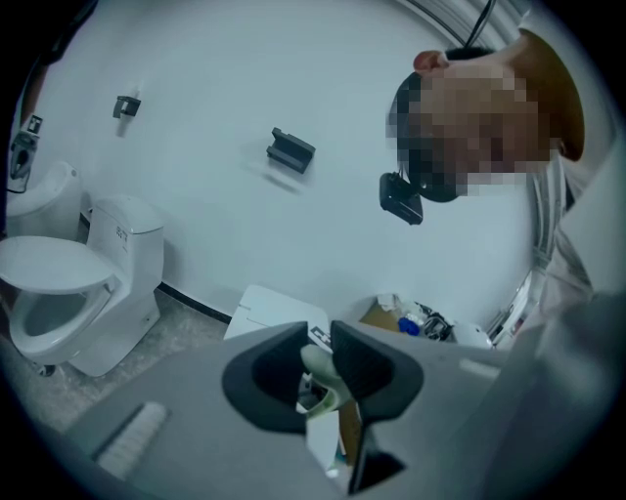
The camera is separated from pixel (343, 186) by 61 cm.
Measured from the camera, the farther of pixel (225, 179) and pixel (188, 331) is pixel (188, 331).
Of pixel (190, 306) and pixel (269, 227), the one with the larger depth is pixel (190, 306).
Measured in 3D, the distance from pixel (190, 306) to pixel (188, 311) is 4 cm.
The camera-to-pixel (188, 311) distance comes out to 77 cm.
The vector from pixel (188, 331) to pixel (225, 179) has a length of 91 cm.
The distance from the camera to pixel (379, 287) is 83 cm.
